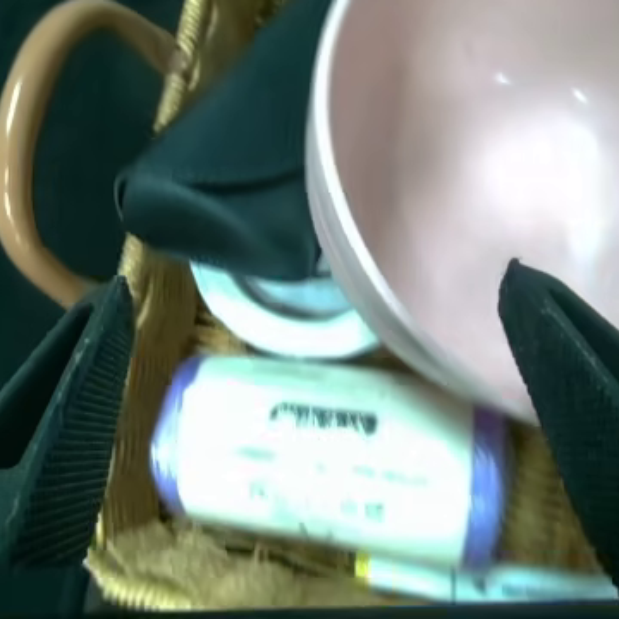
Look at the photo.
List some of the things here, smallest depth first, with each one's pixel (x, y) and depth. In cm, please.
- white cylindrical container: [377, 461], 17.4 cm
- black fabric: [222, 186], 18.1 cm
- white cylindrical container: [501, 583], 20.1 cm
- wicker basket: [140, 557], 20.2 cm
- white tape roll: [310, 318], 21.8 cm

